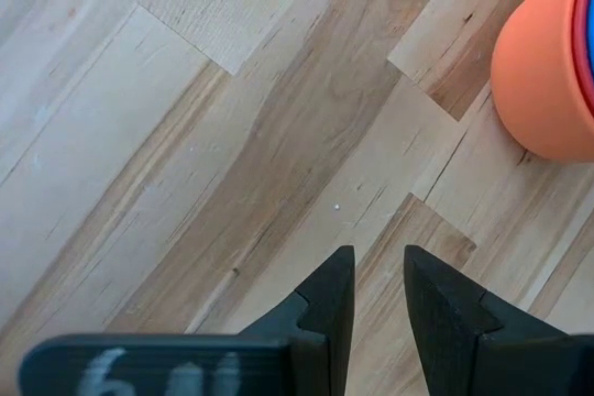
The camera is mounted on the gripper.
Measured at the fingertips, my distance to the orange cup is 3.2 in.
